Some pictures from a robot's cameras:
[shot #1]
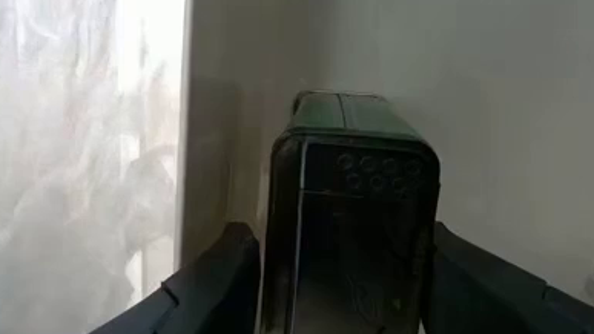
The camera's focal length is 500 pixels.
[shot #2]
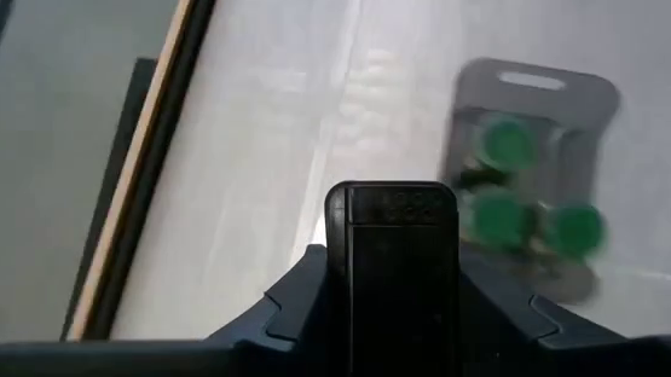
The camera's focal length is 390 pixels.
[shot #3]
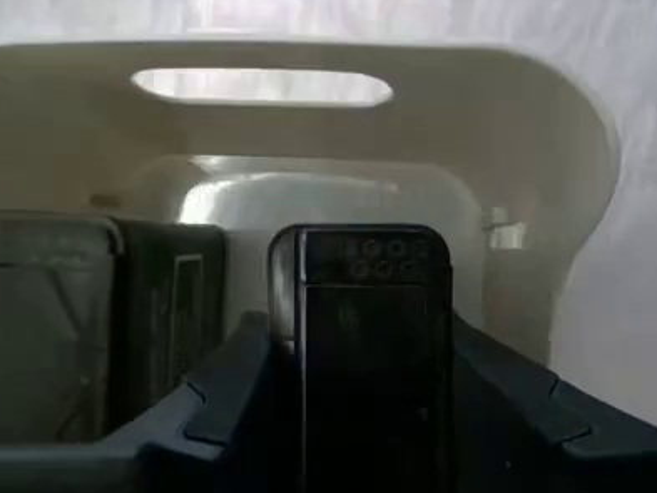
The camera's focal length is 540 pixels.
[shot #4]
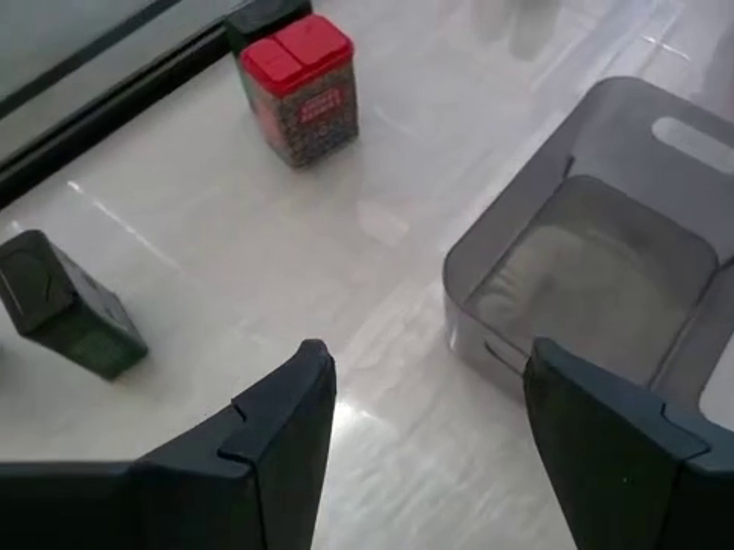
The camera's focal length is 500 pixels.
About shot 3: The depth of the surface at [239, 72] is 18.0 cm.
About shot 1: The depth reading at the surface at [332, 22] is 16.4 cm.
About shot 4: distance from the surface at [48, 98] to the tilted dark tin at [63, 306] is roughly 187.2 cm
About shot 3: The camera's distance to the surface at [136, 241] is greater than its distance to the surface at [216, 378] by 3.3 cm.
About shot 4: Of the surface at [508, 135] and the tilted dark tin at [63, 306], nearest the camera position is the tilted dark tin at [63, 306].
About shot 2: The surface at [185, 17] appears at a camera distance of 45.4 cm.
